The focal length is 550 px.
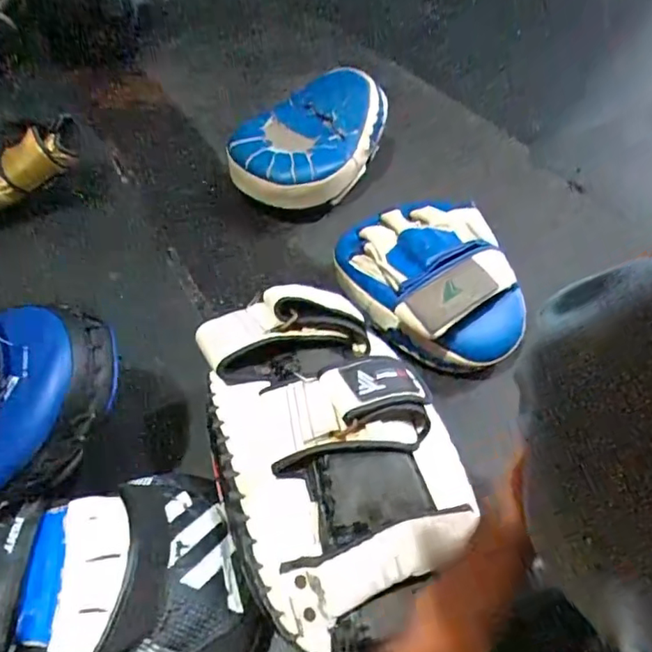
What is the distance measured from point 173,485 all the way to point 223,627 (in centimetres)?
12.4

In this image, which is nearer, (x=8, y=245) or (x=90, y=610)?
(x=90, y=610)

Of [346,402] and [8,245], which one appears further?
[8,245]

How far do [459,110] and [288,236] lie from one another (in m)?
0.41

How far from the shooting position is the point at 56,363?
16.75 inches

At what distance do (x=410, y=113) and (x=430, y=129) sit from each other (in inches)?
3.02

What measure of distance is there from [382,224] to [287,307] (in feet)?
0.73

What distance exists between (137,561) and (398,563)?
19.1 cm

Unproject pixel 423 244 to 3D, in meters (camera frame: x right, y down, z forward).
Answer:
(0.108, -0.090, 0.609)

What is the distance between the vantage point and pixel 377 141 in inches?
33.45

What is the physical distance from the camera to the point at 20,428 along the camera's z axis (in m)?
0.42

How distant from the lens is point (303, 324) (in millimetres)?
509

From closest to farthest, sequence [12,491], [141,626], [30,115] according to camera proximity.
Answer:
[141,626]
[12,491]
[30,115]

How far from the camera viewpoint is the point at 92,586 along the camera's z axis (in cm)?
39.5

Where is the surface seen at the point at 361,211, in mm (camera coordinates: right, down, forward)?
(59, -191, 911)

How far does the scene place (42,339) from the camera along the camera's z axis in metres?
0.43

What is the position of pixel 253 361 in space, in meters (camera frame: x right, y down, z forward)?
(-0.066, 0.032, 0.495)

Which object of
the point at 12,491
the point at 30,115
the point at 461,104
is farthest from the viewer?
the point at 461,104

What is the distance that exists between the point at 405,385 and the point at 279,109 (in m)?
0.55

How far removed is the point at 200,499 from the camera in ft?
1.54

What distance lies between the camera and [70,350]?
42.7 centimetres

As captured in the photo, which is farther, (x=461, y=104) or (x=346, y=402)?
(x=461, y=104)

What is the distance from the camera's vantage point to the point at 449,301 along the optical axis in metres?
0.55
